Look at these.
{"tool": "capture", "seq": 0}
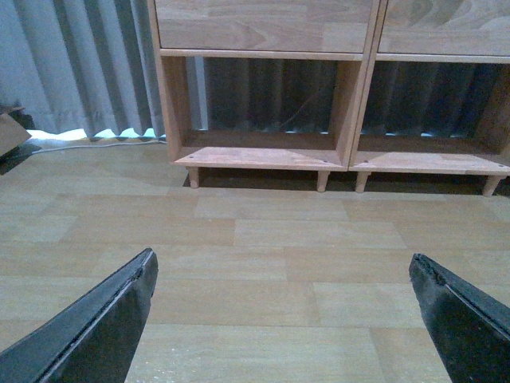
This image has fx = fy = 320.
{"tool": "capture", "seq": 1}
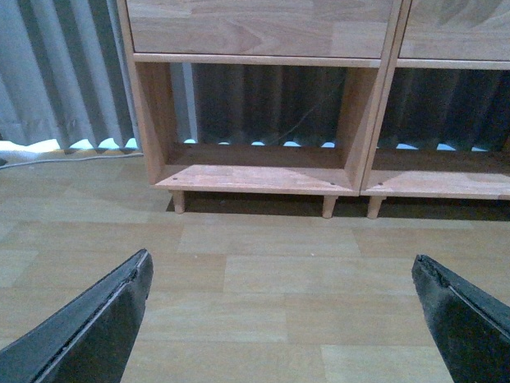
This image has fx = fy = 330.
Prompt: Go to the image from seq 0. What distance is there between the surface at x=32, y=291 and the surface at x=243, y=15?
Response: Approx. 0.848 m

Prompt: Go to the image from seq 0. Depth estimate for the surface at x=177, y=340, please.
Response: Approx. 0.647 m

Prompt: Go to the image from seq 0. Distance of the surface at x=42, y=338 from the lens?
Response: Approx. 0.064 m

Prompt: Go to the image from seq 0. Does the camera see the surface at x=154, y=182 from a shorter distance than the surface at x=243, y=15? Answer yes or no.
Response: No

